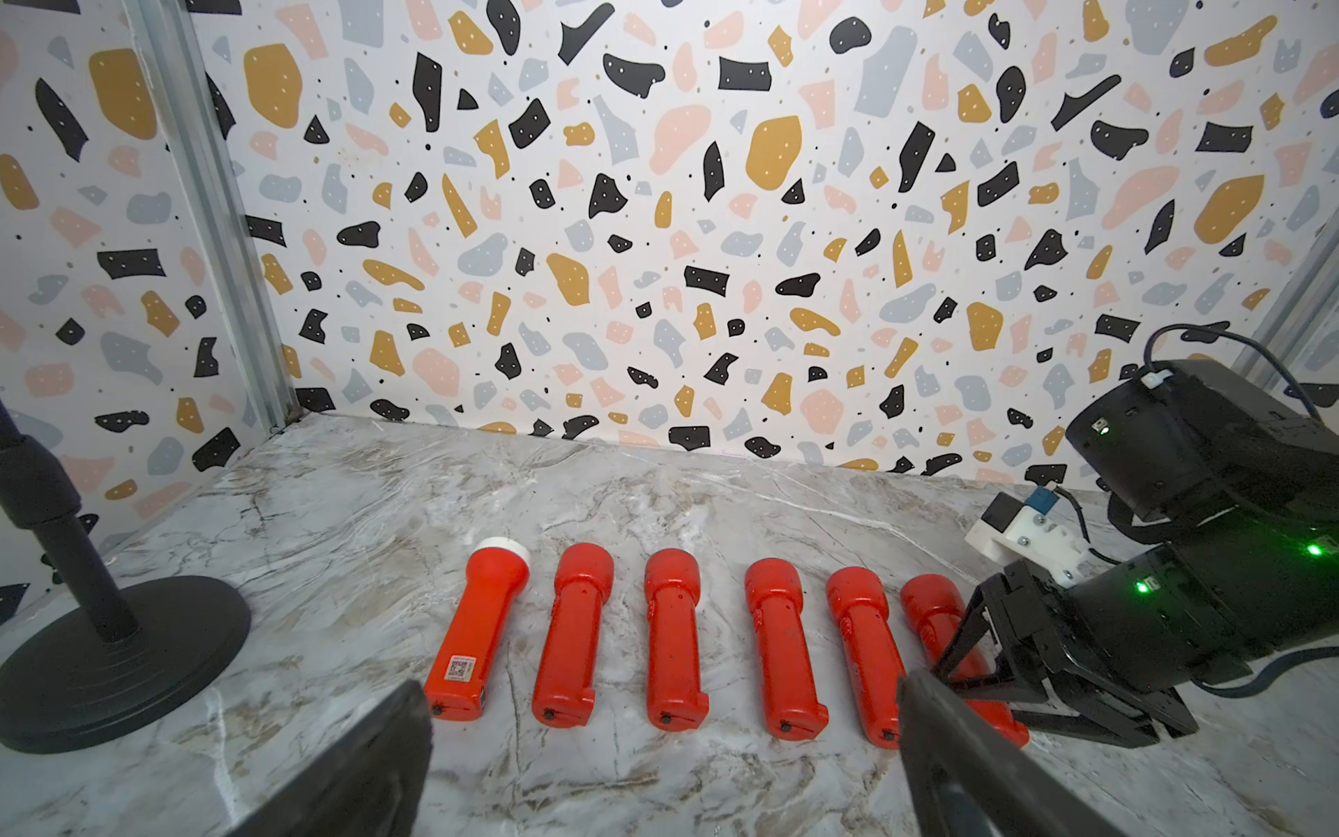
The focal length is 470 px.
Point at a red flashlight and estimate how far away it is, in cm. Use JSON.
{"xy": [499, 562], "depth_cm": 35.0}
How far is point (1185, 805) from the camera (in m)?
0.303
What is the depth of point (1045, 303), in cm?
56.1
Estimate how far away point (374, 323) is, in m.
0.569
